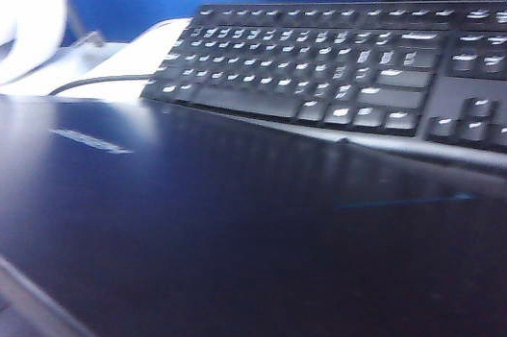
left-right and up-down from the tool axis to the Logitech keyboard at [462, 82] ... 136 mm right, 53 mm down
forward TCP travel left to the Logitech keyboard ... 224 mm
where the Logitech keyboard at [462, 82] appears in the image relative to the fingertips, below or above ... above
